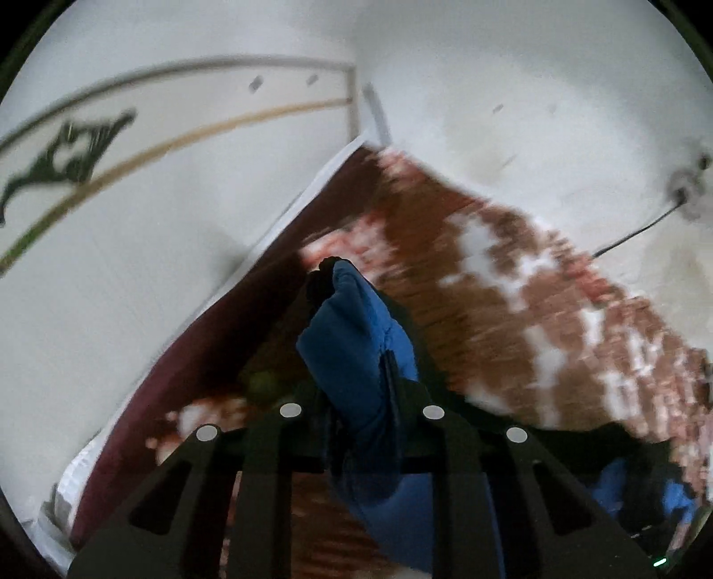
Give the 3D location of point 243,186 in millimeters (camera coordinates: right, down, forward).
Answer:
(-145, -134, 300)

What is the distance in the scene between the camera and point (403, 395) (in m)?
0.084

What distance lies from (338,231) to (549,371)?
38.9 cm

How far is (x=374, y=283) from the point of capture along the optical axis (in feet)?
1.106

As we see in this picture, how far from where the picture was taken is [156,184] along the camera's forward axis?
7.47 inches

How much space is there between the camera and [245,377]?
0.221m

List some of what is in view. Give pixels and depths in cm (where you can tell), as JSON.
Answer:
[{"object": "blanket", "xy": [556, 311], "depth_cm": 43.9}, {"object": "cable", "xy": [630, 236]}, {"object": "white wall", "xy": [490, 89], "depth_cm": 43.7}]

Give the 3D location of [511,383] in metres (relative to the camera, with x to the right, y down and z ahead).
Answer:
(0.204, 0.121, 0.316)

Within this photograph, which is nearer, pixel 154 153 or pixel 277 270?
pixel 154 153

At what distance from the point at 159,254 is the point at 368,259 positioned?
251 millimetres

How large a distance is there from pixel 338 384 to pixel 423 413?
30 mm

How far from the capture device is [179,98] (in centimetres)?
17.7

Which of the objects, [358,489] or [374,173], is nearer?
[358,489]

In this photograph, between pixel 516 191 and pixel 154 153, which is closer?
pixel 154 153

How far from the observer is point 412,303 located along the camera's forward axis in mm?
343

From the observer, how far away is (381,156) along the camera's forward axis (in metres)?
0.531

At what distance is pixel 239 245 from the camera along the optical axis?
0.981 feet

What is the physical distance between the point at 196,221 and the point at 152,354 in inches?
5.60
